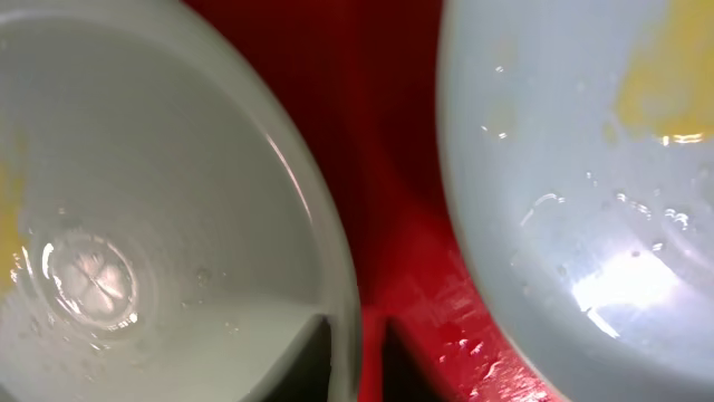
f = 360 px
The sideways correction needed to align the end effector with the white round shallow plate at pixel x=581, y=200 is 54 millimetres right.
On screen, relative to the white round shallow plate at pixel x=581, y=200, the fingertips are lower.
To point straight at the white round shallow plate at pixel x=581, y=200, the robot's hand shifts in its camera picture up.
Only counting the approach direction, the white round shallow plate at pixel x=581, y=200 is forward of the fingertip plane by 6 millimetres.
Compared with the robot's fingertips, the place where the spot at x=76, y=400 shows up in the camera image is lower.
